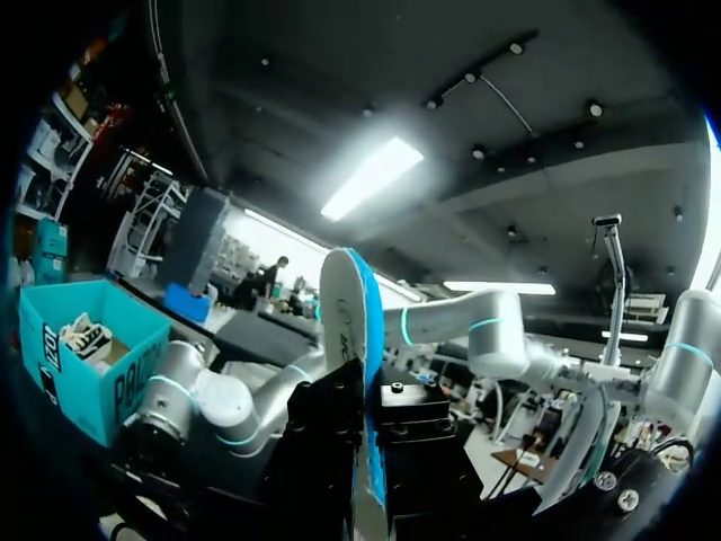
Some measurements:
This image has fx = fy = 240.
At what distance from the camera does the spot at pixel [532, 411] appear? About 3011 mm.
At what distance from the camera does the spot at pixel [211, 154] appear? About 3209 mm.
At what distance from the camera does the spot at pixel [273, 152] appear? About 2974 mm.
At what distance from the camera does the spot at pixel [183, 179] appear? About 3089 mm.
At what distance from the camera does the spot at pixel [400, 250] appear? About 4439 mm.
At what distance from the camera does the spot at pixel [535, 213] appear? About 2177 mm.
